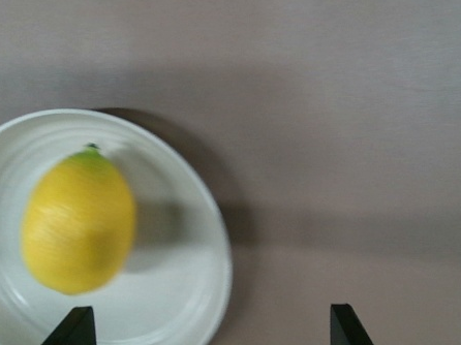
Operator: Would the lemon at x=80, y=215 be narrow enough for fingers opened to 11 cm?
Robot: yes
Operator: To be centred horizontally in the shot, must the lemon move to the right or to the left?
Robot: right
